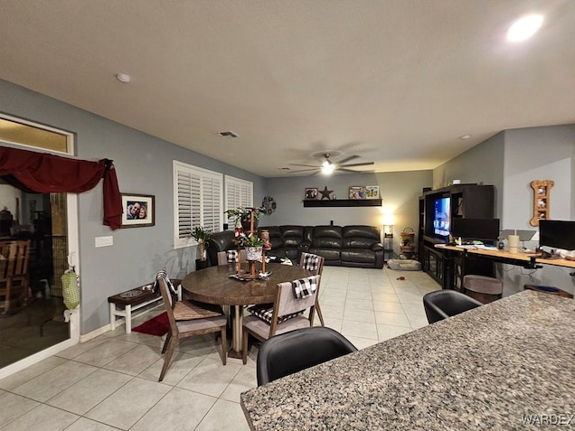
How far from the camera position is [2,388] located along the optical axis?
2073 millimetres

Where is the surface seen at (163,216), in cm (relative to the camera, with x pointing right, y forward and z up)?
(-207, 404, -2)

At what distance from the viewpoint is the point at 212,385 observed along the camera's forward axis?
6.90 feet

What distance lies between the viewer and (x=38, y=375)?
88.2 inches

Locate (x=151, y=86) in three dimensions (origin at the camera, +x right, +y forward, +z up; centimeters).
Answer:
(-130, 230, 123)

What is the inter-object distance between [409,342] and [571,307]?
3.83 feet

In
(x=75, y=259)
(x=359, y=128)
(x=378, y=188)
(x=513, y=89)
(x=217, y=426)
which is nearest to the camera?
(x=217, y=426)

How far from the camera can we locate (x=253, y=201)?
7.49 meters

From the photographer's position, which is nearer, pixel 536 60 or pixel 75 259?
pixel 536 60

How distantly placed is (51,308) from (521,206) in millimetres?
6246

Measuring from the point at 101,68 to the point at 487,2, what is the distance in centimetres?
278

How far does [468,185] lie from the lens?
13.1ft

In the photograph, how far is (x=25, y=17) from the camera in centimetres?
151

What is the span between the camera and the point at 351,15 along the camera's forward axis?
1.49 meters

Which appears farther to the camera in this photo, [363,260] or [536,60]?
[363,260]

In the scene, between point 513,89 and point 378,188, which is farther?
point 378,188

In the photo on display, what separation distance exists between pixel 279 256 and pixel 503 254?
445cm

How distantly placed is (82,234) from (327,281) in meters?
4.19

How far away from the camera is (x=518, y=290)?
353cm

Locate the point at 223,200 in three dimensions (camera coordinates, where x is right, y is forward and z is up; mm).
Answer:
(-1545, 5871, 371)

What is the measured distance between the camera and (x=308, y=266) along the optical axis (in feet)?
10.8

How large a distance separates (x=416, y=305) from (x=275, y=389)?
12.5 ft

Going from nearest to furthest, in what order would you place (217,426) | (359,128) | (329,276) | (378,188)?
(217,426)
(359,128)
(329,276)
(378,188)
